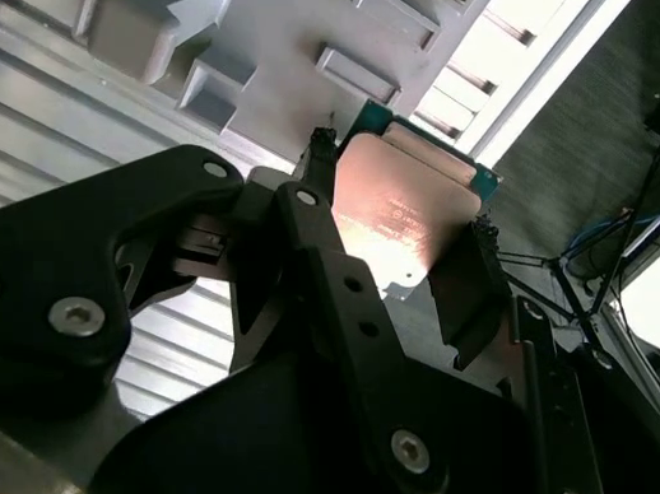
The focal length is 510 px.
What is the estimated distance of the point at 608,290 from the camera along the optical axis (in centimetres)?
110.9

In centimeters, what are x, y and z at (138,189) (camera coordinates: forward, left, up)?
(9.0, 3.3, 1.0)

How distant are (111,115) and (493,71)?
27.7 cm

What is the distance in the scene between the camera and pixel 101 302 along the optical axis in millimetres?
68

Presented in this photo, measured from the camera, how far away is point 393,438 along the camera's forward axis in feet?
0.205

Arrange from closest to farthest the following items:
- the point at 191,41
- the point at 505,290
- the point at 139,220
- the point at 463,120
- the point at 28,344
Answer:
the point at 28,344 → the point at 139,220 → the point at 505,290 → the point at 191,41 → the point at 463,120

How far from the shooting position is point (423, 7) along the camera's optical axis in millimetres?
313

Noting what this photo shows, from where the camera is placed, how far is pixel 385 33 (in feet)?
1.063

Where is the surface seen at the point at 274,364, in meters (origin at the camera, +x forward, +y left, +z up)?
(0.075, 0.008, -0.017)

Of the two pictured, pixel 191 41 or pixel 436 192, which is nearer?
pixel 436 192

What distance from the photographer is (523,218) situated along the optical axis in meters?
1.377

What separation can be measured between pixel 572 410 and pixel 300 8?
0.304 meters

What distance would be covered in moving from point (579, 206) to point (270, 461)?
57.31 inches

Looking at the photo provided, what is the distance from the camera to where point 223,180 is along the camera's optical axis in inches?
4.07

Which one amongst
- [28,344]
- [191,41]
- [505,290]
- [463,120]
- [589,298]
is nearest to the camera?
[28,344]

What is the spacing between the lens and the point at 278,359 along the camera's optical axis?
0.252 ft

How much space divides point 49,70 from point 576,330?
1.107 metres

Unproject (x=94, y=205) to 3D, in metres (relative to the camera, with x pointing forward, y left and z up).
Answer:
(0.082, 0.037, 0.007)

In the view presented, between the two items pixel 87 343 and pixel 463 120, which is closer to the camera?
pixel 87 343

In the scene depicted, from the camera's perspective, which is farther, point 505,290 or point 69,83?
point 69,83

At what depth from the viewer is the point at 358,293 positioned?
84 millimetres

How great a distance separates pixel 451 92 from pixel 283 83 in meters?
0.118

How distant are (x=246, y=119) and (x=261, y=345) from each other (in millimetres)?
296
